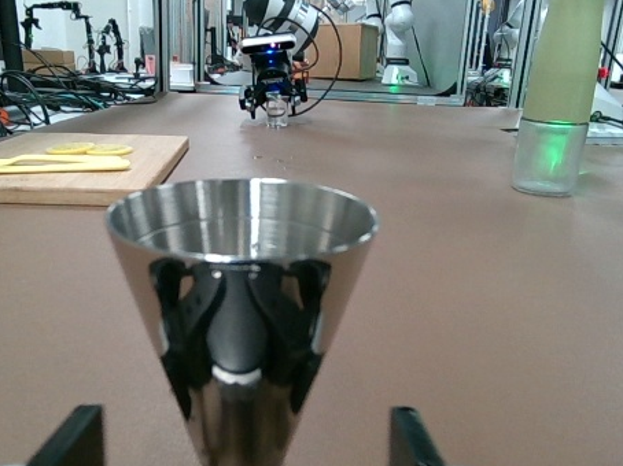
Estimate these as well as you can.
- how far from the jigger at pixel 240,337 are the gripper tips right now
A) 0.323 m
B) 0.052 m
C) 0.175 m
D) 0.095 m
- D
